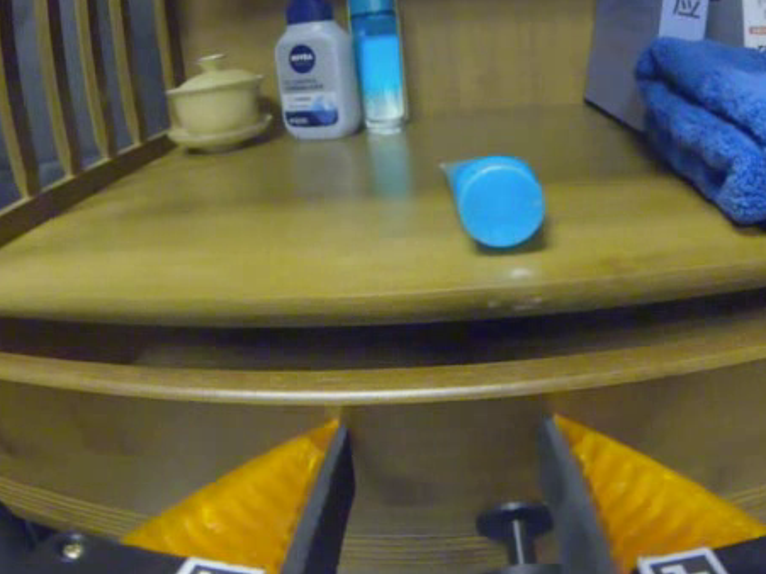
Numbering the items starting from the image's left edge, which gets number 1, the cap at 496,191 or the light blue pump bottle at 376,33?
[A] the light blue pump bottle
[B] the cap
A
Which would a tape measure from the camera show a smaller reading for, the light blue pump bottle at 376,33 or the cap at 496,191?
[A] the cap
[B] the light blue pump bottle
A
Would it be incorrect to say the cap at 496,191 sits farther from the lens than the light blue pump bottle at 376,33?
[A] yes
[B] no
A
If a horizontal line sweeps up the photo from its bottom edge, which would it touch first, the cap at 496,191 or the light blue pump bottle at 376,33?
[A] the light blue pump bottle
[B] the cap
B
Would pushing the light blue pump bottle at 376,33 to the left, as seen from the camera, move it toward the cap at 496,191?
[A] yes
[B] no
B
